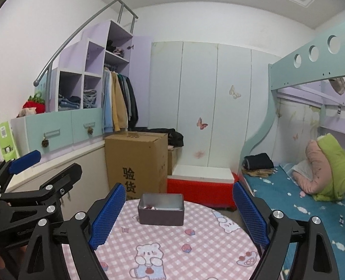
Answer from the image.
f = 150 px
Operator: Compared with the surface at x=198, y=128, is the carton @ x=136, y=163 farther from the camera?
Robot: no
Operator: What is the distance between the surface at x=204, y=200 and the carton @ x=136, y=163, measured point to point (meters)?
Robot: 0.831
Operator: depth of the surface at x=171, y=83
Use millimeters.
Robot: 1640
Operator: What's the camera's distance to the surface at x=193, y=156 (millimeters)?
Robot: 1766
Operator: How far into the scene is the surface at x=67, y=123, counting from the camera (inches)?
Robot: 33.1
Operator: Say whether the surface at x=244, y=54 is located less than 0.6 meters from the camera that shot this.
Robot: no
